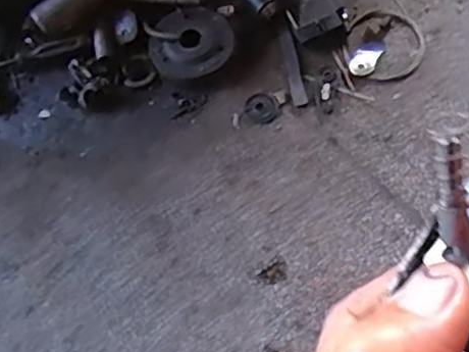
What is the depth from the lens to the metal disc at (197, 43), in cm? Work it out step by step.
Opposite edges: (148, 44), (235, 44)
True span across the view ≈ 10.6 cm
Span in the image = 235 − 148 = 87 px
Focal length ≈ 620 px
Distance = focal length × true span ÷ span in the image = 620 × 10.6 ÷ 87 = 75.5 cm
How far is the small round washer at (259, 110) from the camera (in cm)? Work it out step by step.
Opposite edges: (244, 109), (279, 109)
True span across the view ≈ 4.2 cm
Span in the image = 279 − 244 = 35 px
Distance = focal length × true span ÷ span in the image = 620 × 4.2 ÷ 35 = 74.4 cm
